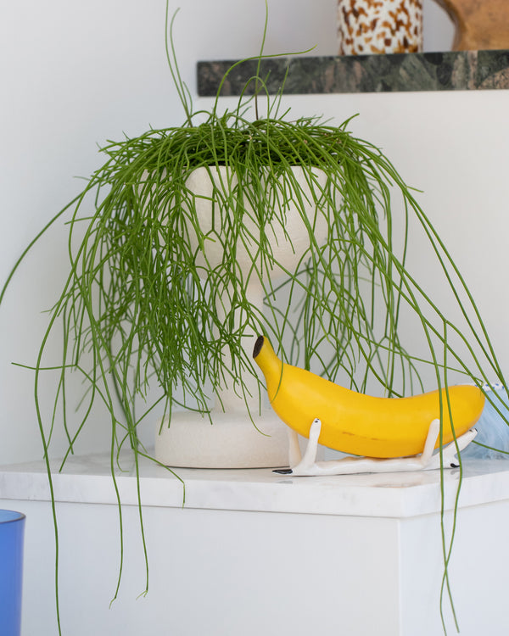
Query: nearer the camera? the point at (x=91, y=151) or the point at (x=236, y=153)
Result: the point at (x=236, y=153)
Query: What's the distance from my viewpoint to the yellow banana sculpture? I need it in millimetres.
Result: around 981 millimeters
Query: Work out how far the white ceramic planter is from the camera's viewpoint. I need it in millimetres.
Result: around 1096 millimeters
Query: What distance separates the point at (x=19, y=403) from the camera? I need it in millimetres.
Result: around 1095 millimeters
